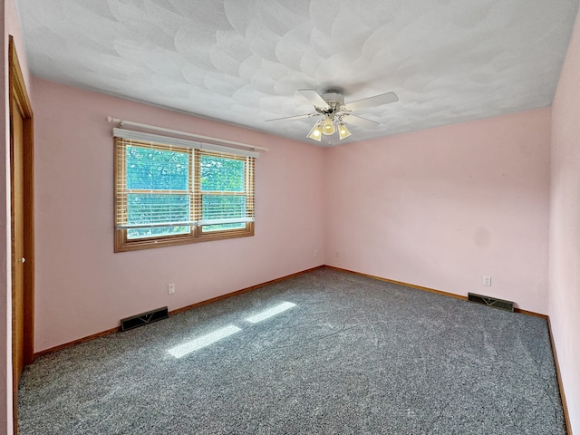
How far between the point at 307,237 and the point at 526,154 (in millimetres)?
3245

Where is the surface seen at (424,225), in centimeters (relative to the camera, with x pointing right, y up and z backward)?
(201, -12, -401)

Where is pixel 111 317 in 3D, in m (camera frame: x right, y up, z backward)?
(-1.82, -1.02, -2.73)

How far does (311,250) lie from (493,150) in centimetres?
311

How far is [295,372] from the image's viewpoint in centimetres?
211

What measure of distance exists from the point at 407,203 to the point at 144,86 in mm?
3718

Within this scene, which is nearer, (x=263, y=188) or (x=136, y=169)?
(x=136, y=169)

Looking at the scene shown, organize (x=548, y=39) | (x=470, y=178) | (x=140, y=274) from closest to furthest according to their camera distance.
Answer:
(x=548, y=39)
(x=140, y=274)
(x=470, y=178)

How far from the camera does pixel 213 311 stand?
325 centimetres

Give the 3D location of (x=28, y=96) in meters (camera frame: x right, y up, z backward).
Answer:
(-2.00, 0.93, -2.05)

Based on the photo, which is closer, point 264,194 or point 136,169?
point 136,169

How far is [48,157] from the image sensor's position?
2.35 meters

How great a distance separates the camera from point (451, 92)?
2.58 metres

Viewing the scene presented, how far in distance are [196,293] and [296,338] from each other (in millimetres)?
1487

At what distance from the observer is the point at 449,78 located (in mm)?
2266

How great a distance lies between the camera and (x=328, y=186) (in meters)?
5.20

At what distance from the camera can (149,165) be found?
2967 mm

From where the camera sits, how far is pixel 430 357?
2307mm

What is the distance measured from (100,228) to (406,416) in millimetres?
3005

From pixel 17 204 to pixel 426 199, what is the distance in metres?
4.49

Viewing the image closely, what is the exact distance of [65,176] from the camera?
7.99 feet

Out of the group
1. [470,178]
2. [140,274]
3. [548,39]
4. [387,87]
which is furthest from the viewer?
[470,178]

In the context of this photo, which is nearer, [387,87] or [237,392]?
[237,392]
